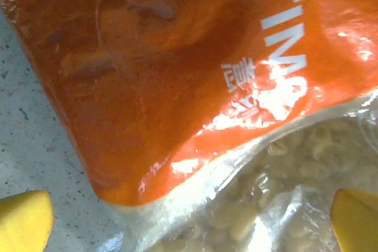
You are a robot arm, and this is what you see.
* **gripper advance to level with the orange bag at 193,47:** 0.03m
